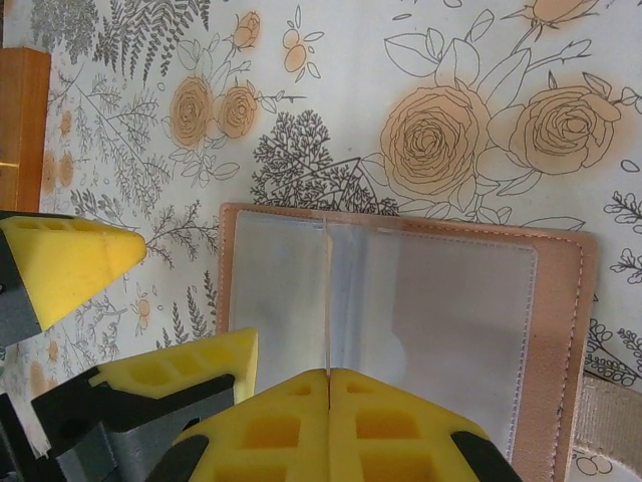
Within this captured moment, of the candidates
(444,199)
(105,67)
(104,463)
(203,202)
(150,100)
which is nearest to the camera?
(104,463)

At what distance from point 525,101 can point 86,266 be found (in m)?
0.204

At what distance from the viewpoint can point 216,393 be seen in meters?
0.114

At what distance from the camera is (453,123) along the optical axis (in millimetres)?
135

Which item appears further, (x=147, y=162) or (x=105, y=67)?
(x=105, y=67)

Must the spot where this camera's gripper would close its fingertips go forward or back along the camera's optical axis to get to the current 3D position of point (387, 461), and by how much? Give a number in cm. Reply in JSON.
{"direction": "back", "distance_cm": 3.5}

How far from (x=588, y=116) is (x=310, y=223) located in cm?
10.0

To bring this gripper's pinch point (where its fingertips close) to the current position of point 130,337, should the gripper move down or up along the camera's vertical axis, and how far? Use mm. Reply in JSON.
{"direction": "down", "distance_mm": 32}

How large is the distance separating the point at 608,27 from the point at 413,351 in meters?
0.116

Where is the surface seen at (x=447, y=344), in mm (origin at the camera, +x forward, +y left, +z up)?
(136, -43, -36)

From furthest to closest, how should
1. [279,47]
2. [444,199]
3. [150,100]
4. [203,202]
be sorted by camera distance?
1. [150,100]
2. [203,202]
3. [279,47]
4. [444,199]

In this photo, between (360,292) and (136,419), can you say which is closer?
(136,419)

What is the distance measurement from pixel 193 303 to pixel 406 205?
142mm

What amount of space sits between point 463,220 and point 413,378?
60 mm

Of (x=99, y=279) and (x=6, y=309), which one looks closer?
(x=6, y=309)

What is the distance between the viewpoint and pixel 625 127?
0.351 ft

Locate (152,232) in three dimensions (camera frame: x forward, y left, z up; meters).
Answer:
(0.249, 0.109, 0.005)

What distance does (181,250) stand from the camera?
0.232 meters

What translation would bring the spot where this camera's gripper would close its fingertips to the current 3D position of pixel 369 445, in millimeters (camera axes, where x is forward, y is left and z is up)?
(-33, -6, 4)

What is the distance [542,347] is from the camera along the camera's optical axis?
117 mm

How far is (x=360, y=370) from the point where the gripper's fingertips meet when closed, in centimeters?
6.8

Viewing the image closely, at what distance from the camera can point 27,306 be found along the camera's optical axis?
0.593 feet

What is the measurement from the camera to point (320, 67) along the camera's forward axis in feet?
0.552

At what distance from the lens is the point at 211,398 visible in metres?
0.113

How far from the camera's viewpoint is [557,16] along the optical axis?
0.116 meters

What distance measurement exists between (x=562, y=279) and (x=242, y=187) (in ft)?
0.476

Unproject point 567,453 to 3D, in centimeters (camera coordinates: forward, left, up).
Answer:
(11.4, -7.2, -6.3)
